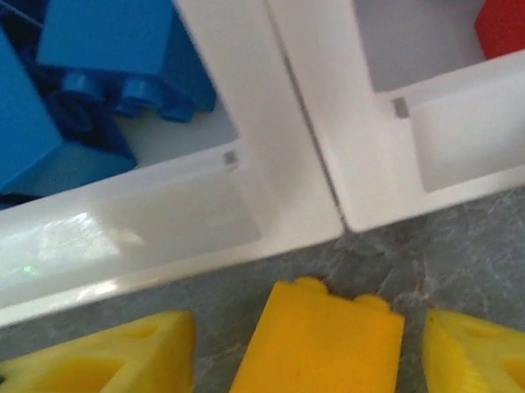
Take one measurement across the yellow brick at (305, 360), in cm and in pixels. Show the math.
True size ≈ 3.2 cm
Edges: (245, 353), (396, 372)
Size in the image = √((396 - 245)² + (372 - 353)²) = 152 px
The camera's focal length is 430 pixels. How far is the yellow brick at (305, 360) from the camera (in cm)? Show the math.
Distance = focal length × true size / size in the image = 430 × 3.2 / 152 = 9.1 cm
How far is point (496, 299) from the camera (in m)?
0.107
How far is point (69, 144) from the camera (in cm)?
9.6
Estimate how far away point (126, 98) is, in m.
0.098
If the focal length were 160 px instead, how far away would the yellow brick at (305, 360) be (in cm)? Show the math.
Distance = focal length × true size / size in the image = 160 × 3.2 / 152 = 3.4 cm
